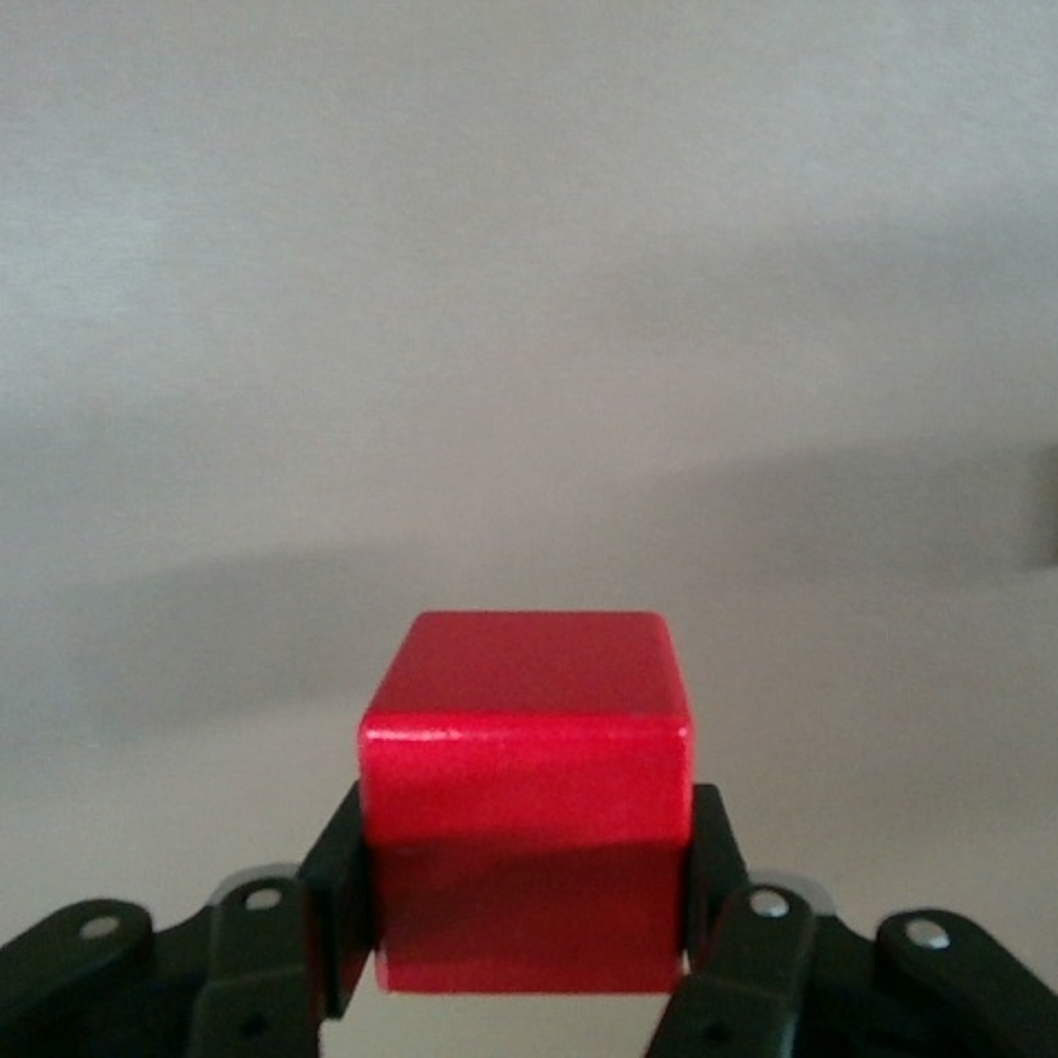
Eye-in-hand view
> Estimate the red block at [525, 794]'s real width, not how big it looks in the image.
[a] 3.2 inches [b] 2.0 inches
b
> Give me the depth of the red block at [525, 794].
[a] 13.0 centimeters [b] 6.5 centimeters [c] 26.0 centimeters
a
